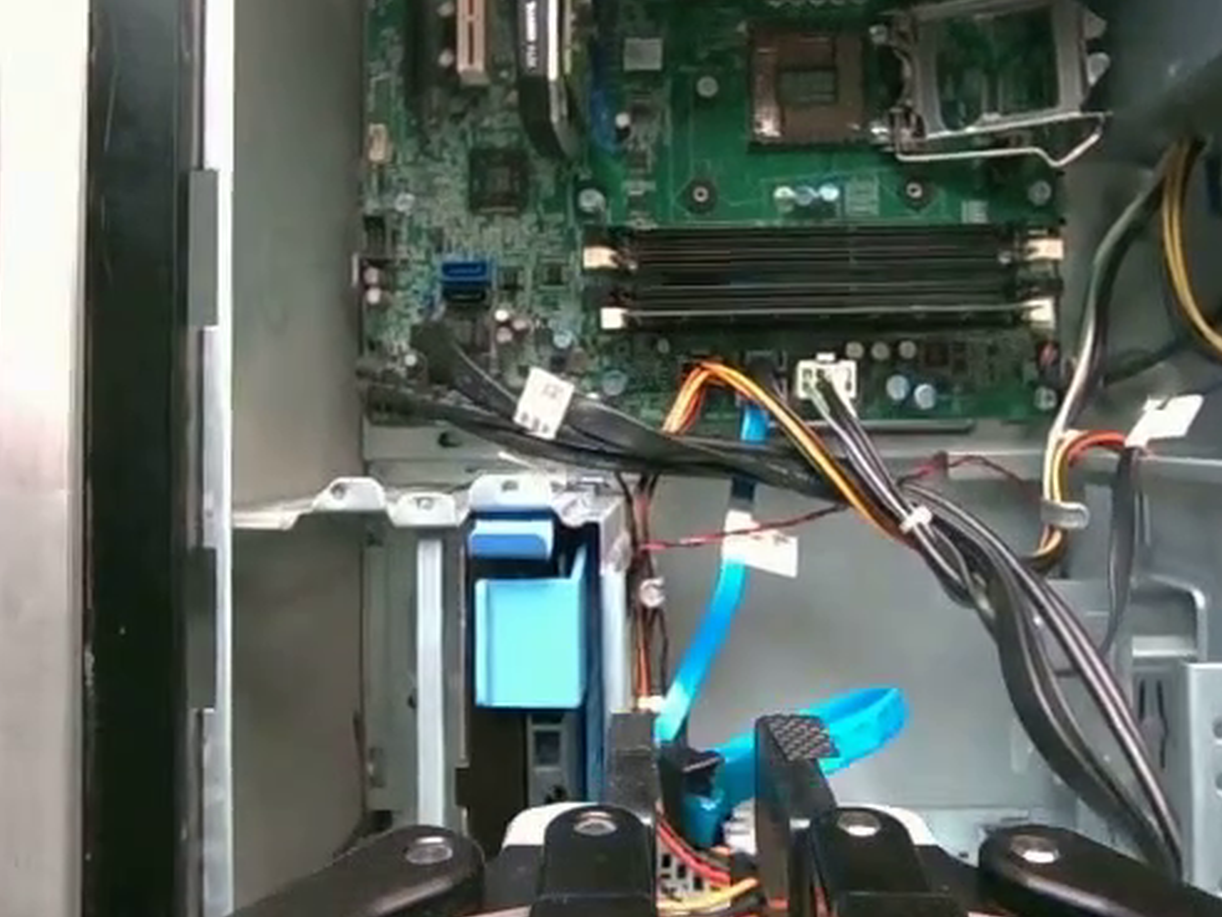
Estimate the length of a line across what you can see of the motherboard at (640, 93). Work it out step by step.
Real size ≈ 24.4 cm
Endpoints: (370, 88), (1085, 103)
Size in pixels = √((1085 - 370)² + (103 - 88)²) = 715 px
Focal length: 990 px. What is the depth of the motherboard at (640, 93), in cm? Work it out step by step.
Depth = focal length × real size / size in pixels = 990 × 24.4 / 715 = 33.8 cm
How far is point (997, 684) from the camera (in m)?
0.352
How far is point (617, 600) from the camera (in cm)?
21.4
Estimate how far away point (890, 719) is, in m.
0.225
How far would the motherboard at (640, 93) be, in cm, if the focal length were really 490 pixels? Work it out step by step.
Depth = focal length × real size / size in pixels = 490 × 24.4 / 715 = 16.7 cm
